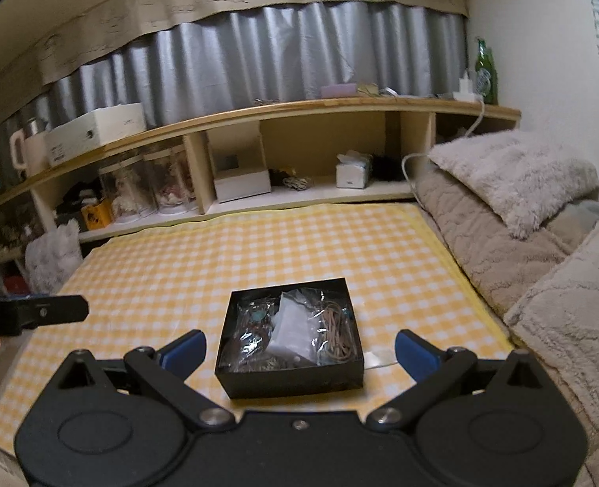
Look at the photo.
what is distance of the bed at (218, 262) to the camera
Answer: 67.7 centimetres.
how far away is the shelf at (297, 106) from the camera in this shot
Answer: 70.8 centimetres.
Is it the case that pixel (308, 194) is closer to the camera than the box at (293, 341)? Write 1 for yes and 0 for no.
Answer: 0
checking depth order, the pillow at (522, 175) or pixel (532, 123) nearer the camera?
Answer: The pillow at (522, 175).
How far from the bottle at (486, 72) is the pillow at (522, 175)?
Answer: 57.7 centimetres.
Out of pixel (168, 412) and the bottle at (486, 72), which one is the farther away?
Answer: The bottle at (486, 72).
